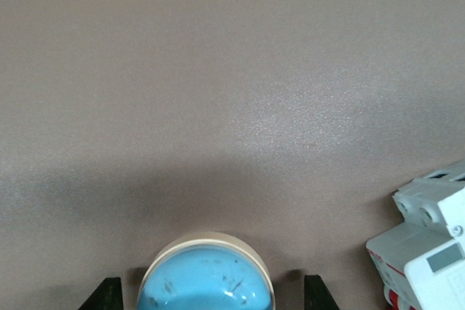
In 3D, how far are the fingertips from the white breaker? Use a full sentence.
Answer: From the fingertips, the distance to the white breaker comes to 10cm.
